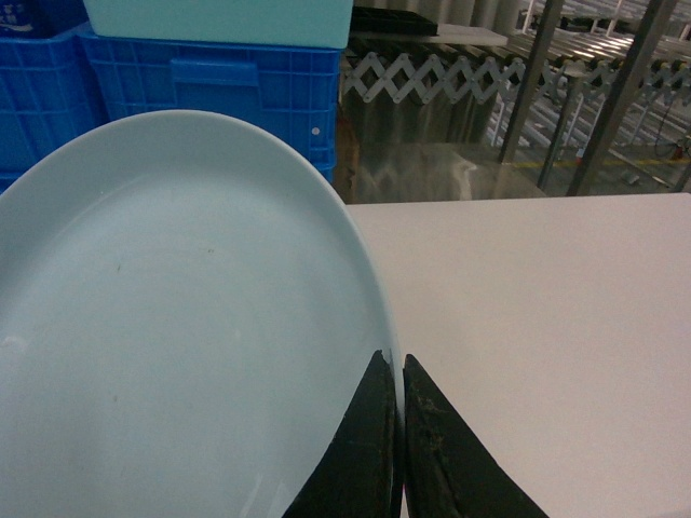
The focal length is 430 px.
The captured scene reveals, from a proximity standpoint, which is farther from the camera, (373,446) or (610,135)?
(610,135)

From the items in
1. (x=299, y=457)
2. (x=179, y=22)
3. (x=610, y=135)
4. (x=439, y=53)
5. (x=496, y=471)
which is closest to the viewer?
(x=496, y=471)

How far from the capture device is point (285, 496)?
0.11 meters

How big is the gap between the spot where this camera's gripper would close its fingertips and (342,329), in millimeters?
17

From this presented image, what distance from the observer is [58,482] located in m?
0.12

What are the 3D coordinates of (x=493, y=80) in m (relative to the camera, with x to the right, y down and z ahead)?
(0.525, -0.691, 1.573)

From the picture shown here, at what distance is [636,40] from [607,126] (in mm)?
187

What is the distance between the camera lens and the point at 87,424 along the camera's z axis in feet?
0.43

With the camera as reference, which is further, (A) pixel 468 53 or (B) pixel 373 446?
(A) pixel 468 53

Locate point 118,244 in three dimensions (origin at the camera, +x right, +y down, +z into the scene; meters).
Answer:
(-0.080, -0.009, 0.150)

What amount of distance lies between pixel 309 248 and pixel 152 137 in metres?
0.07

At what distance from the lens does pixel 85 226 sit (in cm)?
15.3

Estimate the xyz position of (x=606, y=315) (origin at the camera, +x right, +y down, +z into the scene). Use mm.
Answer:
(301, 55, 506)

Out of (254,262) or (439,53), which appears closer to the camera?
(254,262)

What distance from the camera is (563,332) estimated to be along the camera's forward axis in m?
0.47

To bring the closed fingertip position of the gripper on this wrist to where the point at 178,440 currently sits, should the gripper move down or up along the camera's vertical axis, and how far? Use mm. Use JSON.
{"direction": "down", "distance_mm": 26}

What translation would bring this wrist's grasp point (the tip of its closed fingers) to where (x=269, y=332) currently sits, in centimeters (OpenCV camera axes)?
(-3.2, -0.5, 2.2)

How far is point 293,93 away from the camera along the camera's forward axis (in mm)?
570

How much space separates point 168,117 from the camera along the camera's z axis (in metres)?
0.13

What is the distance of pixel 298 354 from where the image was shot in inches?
4.63

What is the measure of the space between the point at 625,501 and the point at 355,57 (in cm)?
145.0

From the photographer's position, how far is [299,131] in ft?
1.99

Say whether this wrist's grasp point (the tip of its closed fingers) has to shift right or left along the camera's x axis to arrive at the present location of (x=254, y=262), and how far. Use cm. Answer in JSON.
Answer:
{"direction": "left", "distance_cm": 3.8}

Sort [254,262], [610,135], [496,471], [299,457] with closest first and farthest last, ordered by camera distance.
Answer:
[496,471]
[299,457]
[254,262]
[610,135]

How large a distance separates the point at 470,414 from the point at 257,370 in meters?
0.31

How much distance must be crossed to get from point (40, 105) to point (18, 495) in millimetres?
537
